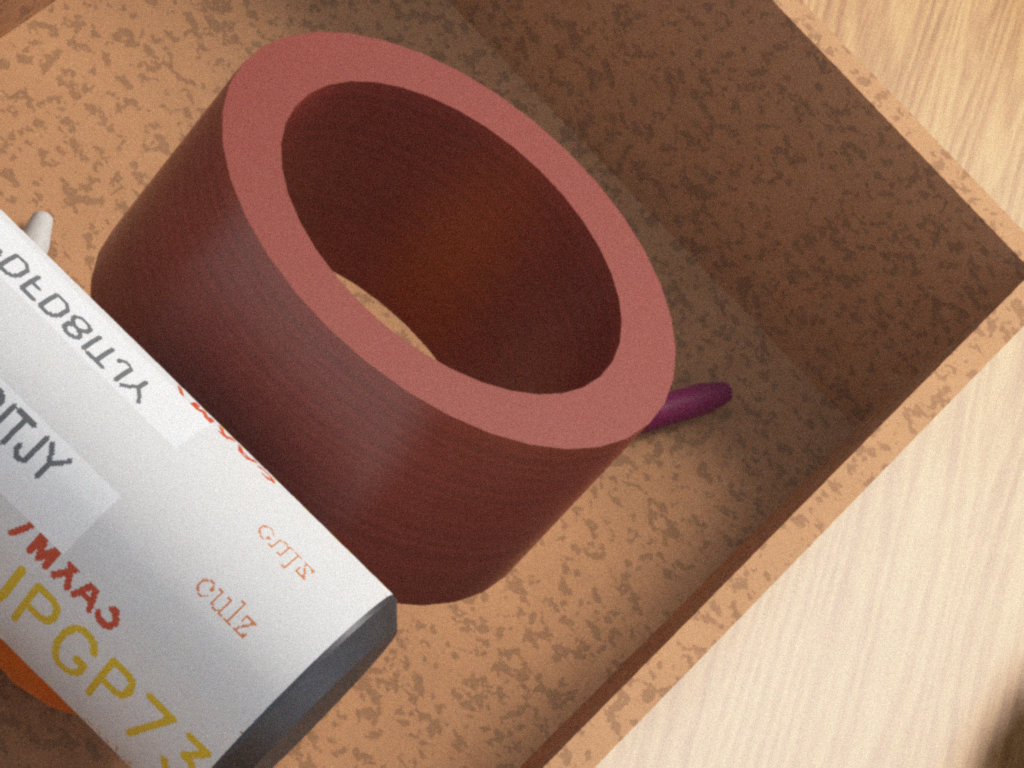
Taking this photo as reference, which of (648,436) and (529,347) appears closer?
(529,347)

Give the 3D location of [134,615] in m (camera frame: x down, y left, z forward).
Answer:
(0.039, 0.063, 0.654)

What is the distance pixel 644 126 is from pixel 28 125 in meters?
0.144

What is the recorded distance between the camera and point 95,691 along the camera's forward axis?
2.171 ft

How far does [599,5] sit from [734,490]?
11.2 cm

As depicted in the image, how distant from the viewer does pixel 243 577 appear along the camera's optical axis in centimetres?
65.6

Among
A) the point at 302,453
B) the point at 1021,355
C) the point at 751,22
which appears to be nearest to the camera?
the point at 302,453

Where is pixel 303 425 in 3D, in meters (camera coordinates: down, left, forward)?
(0.007, 0.037, 0.696)

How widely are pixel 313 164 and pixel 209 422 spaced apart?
9.7 centimetres

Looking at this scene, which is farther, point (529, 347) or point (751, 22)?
point (751, 22)

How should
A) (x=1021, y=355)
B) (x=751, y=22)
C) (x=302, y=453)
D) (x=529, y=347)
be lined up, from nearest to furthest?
(x=302, y=453)
(x=529, y=347)
(x=751, y=22)
(x=1021, y=355)

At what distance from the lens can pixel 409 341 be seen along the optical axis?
0.838 m

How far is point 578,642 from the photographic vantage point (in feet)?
2.688

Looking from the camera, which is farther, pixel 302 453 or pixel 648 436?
pixel 648 436

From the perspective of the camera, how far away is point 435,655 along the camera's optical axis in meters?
0.800

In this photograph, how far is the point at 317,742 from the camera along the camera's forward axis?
77.7 centimetres

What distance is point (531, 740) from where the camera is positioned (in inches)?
31.55

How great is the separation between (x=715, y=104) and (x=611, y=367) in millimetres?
146

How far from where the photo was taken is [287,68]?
0.730 meters

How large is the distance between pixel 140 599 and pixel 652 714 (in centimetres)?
19.6

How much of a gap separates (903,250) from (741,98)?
4.9 cm

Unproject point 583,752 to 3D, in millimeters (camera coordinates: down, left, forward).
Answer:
(68, -13, 715)

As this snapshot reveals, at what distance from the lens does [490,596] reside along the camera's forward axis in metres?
0.814
